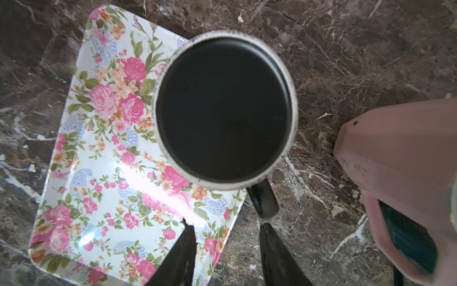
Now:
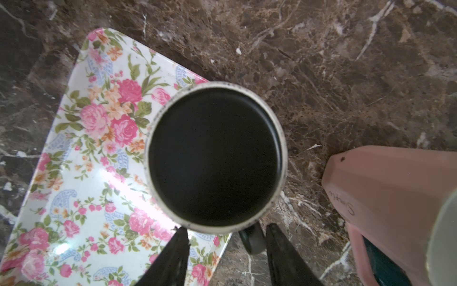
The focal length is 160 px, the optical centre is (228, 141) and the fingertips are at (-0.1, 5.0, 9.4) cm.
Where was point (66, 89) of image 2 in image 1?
[74, 71]
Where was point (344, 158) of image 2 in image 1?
[357, 122]
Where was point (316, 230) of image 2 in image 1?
[329, 203]
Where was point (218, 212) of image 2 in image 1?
[227, 169]
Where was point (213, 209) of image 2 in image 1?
[221, 166]
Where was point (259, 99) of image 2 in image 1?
[266, 47]
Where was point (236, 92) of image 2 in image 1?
[241, 40]
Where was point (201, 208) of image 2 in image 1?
[209, 165]
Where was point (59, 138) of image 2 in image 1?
[72, 119]
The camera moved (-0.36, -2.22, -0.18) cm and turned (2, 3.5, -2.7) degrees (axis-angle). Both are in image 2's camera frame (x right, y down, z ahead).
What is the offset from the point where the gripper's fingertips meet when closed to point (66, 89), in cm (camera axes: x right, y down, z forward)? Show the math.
Same point in image 1: (74, 71)
Lens distortion: small
Without the rotation = (74, 71) rotated by (-2, -3.5, 2.7) degrees = (60, 66)
Parallax in y = 66 − 89 = -23 px
Pixels from centre = 66 − 141 = -75 px
Depth = (focal length × move down − pixels from centre × move ahead) ÷ parallax = (160 × (-2.22) − (-75) × (-0.18)) ÷ (-23) = (-355.2 − 13.5) ÷ (-23) = -368.7 ÷ (-23) = 16.0 cm
Right of the camera ≈ -16.3 cm
Down from the camera ≈ -4.9 cm
From the fingertips = (right, down, depth) − fingertips = (-16.3, -4.9, 16.0) − (-0.1, 5.0, 9.4) = (-16.2, -9.9, 6.6) cm
If I closed now, would that point be between the fingertips? no
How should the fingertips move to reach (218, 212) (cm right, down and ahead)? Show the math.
Same point in image 1: (227, 169)
Lens distortion: small
Without the rotation = (227, 169) rotated by (-2, -3.5, 2.7) degrees = (216, 175)
Parallax in y = 175 − 212 = -37 px
Pixels from centre = 175 − 141 = 34 px
Depth = (focal length × move down − pixels from centre × move ahead) ÷ parallax = (160 × (-2.22) − 34 × (-0.18)) ÷ (-37) = (-355.2 − (-6.12)) ÷ (-37) = -349.08 ÷ (-37) = 9.4 cm
Right of the camera ≈ -0.6 cm
Down from the camera ≈ 3.9 cm
From the fingertips = (right, down, depth) − fingertips = (-0.6, 3.9, 9.4) − (-0.1, 5.0, 9.4) = (-0.5, -1.1, 0.0) cm
If I closed now, would that point be between the fingertips? maybe
